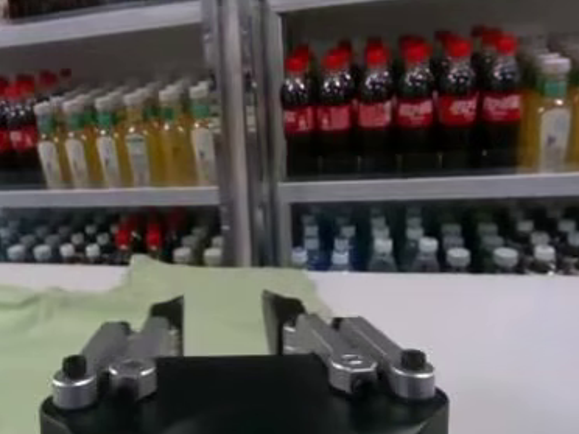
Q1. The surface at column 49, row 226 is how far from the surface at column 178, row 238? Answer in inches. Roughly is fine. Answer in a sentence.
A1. The surface at column 178, row 238 and the surface at column 49, row 226 sit about 16 inches from each other.

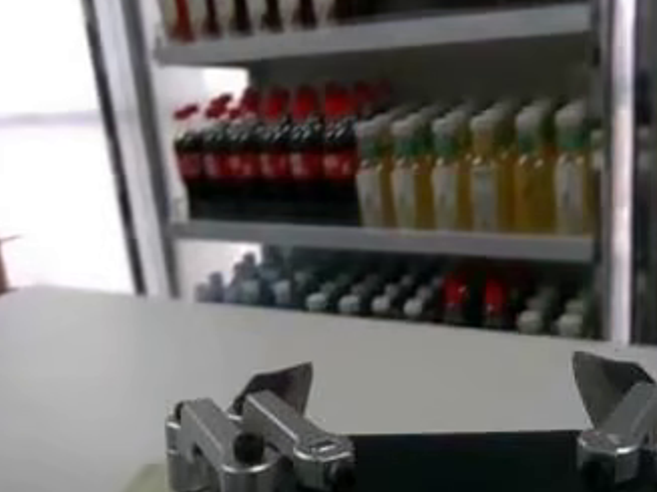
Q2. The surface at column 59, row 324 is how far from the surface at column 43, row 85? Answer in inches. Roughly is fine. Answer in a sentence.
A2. The surface at column 43, row 85 and the surface at column 59, row 324 sit about 80 inches from each other.

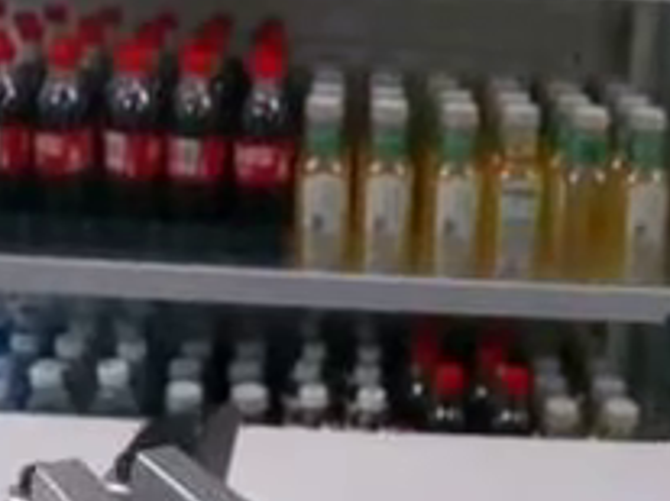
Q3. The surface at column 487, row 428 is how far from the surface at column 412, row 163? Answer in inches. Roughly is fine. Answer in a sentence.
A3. The surface at column 412, row 163 and the surface at column 487, row 428 sit about 12 inches from each other.

